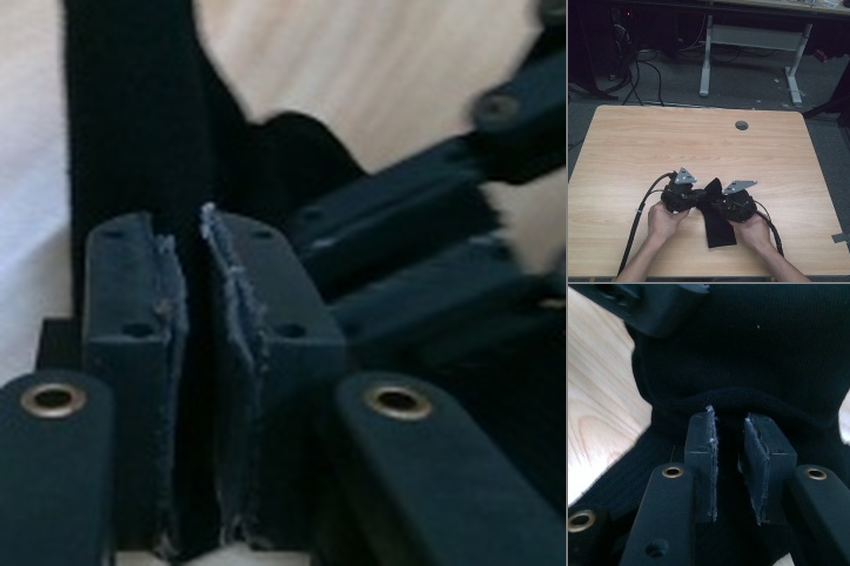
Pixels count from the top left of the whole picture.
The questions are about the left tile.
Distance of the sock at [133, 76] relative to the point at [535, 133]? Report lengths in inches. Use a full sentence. The vector from the point at [535, 133] to the sock at [133, 76] has a length of 2.8 in.
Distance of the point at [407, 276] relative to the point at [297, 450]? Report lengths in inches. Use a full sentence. The vector from the point at [297, 450] to the point at [407, 276] has a length of 1.8 in.
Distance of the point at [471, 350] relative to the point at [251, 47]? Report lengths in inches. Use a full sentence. The vector from the point at [251, 47] to the point at [471, 350] has a length of 4.8 in.
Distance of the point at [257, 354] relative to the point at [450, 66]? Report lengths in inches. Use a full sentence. The vector from the point at [450, 66] to the point at [257, 354] has a length of 7.0 in.
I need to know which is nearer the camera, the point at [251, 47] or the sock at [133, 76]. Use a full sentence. From the camera's viewpoint, the closer of the point at [251, 47] and the sock at [133, 76] is the sock at [133, 76].
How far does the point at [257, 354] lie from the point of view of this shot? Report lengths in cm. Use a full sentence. From the lens, the point at [257, 354] is about 7.8 cm away.
